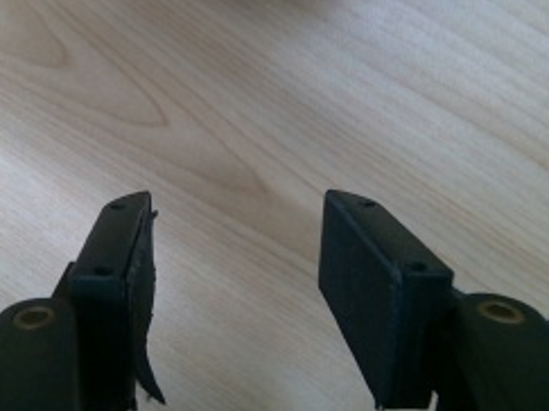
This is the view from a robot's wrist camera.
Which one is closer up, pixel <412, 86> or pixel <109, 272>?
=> pixel <109, 272>
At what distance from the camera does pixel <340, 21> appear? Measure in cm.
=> 16.7
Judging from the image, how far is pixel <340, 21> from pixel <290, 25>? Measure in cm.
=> 1.7
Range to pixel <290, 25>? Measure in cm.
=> 16.5
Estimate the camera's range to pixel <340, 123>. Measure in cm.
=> 16.8
